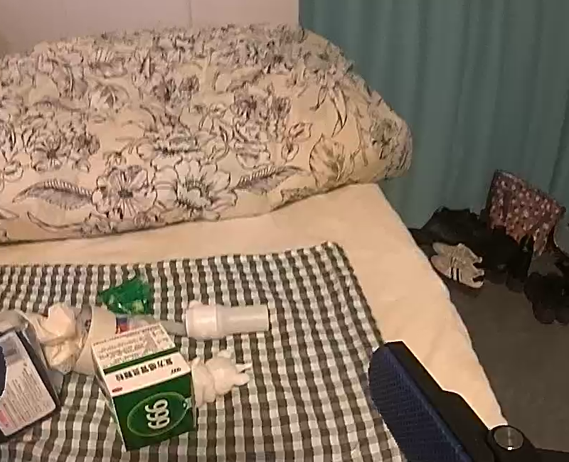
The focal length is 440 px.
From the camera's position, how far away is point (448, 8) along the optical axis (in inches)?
52.04

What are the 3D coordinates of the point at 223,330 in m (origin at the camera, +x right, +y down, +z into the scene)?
(-0.069, 0.119, 0.509)

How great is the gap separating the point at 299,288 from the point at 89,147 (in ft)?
1.35

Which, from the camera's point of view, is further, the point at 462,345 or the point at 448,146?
the point at 448,146

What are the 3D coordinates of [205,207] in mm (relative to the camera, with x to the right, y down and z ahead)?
(-129, -39, 715)

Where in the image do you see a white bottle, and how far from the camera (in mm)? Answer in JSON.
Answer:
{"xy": [229, 319], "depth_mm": 510}

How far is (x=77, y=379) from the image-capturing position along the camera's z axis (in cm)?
44.6

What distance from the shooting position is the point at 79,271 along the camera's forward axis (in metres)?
0.60

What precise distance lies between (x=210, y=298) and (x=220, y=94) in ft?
1.32

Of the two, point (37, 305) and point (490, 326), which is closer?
point (37, 305)

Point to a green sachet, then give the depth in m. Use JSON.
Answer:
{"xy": [127, 294], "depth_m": 0.535}

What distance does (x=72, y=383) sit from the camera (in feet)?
1.44

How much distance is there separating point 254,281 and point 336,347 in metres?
0.16

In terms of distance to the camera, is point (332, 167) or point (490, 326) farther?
point (490, 326)

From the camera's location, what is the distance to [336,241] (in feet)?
2.28

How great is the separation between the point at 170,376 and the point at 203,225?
392 millimetres

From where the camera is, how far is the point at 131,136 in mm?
702

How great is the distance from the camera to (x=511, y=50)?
1.45 m

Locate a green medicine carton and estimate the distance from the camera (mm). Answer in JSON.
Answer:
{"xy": [150, 394], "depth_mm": 353}

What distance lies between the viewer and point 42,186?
0.62 metres
